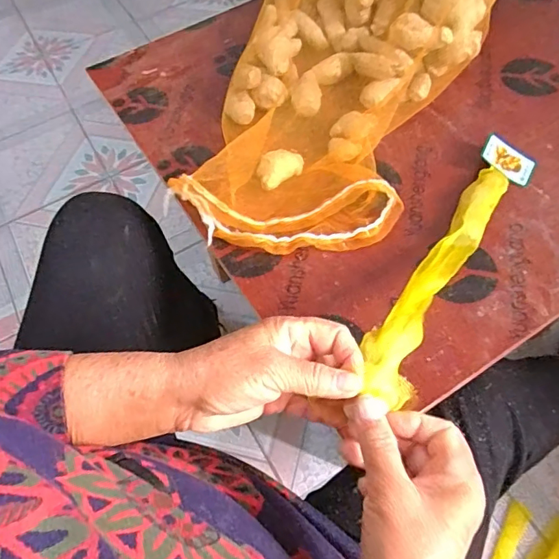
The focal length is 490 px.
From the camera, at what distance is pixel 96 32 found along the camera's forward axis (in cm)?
165.0

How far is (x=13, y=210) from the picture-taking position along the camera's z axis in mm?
1158

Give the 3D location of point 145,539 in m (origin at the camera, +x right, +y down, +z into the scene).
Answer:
(-0.056, 0.109, 0.205)

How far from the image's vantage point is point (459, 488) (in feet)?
0.915

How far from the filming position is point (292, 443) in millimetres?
854

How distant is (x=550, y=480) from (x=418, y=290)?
62.5 cm

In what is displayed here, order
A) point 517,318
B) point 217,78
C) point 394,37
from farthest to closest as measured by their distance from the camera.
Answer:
point 217,78 > point 394,37 > point 517,318

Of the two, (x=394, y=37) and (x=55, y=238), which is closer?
(x=55, y=238)

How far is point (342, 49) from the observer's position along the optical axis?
2.017 feet

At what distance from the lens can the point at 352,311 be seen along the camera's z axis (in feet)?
1.462

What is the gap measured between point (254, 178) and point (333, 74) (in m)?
0.194

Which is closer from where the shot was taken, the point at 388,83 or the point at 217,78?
the point at 388,83

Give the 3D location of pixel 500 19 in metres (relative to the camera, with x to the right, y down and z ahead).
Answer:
(0.303, -0.355, 0.668)

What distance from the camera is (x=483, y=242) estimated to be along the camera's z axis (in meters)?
0.473

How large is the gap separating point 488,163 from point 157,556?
1.548ft

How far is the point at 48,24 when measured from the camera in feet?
5.636

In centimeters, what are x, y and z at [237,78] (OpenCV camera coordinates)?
(-5.0, -23.7, 57.7)

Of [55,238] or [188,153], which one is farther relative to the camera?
[188,153]

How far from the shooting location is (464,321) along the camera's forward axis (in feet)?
1.419

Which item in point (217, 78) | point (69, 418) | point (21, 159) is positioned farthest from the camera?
point (21, 159)

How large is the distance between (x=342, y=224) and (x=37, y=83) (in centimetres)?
133.9

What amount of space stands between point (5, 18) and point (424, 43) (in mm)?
1694

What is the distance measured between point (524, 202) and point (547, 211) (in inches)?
0.91
